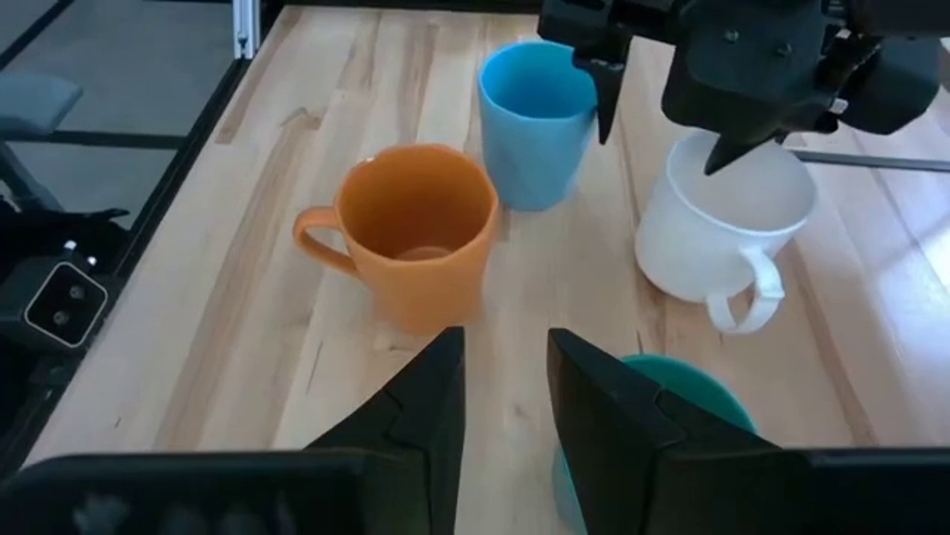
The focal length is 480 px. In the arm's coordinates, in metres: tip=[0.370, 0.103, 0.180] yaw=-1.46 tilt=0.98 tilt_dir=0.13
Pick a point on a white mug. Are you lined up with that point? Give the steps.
White mug: pixel (723, 234)
Spot straight below the gripper: (500, 503)
Gap right in the picture ~ 0.118 m
Gap up in the picture ~ 0.114 m
Picture right, in the arm's axes = (cos(yaw), sin(yaw)) = (cos(-1.46), sin(-1.46)) = (0.111, -0.994)
Picture up, in the arm's axes = (-sin(yaw), cos(yaw)) = (0.994, 0.111)
Move = gap right * picture right + gap up * picture up = 0.118 * (0.111, -0.994) + 0.114 * (0.994, 0.111) = (0.126, -0.105) m
New position = tip + move = (0.370, 0.103) + (0.126, -0.105) = (0.496, -0.002) m
Length of the move = sqrt(0.126**2 + (-0.105)**2) = 0.164 m
Lined up (within 0.02 m)? 0.164 >= 0.02, so no
